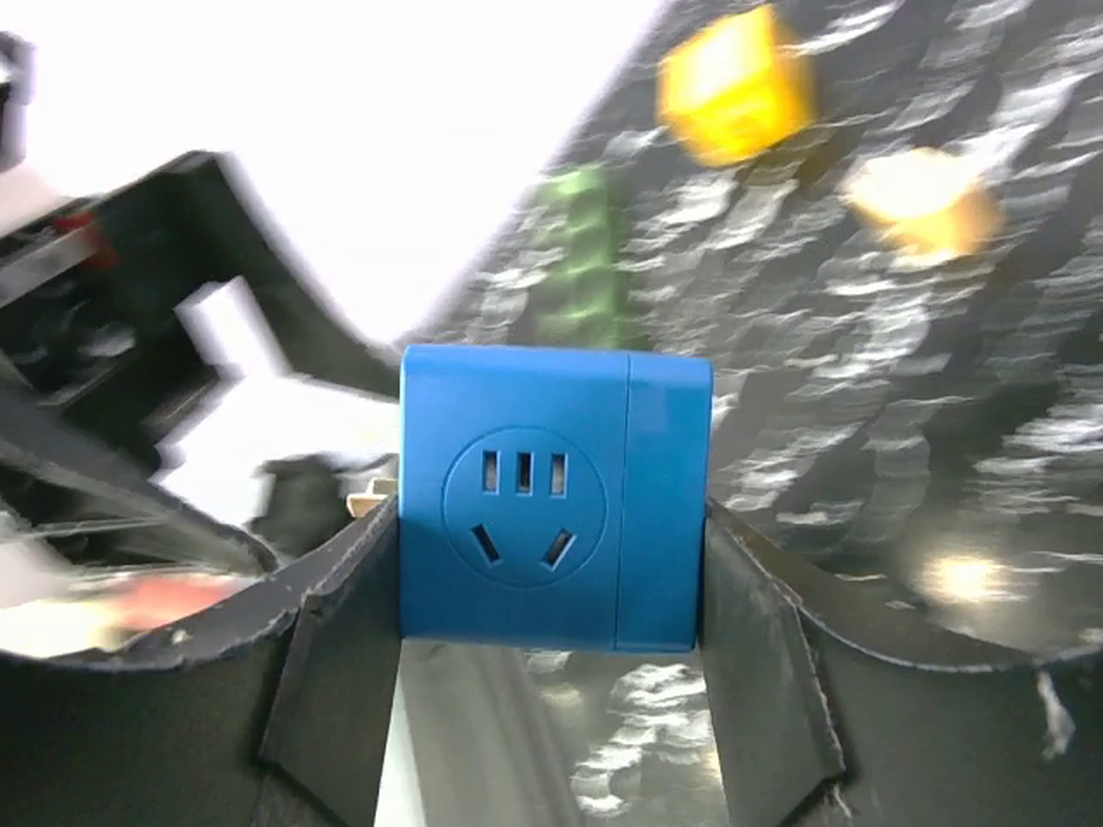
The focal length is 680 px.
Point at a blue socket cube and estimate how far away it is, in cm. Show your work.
Location: (554, 474)
Opposite edges: (400, 491), (704, 505)
Apparent size = √((704 - 400)² + (505 - 491)²) = 304 px
Real size ≈ 5.6 cm
Distance from the camera = focal length · real size / apparent size = 680 · 5.6 / 304 = 12.5 cm
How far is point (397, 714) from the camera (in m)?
0.554
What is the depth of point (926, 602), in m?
0.297
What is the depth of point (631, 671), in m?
0.401
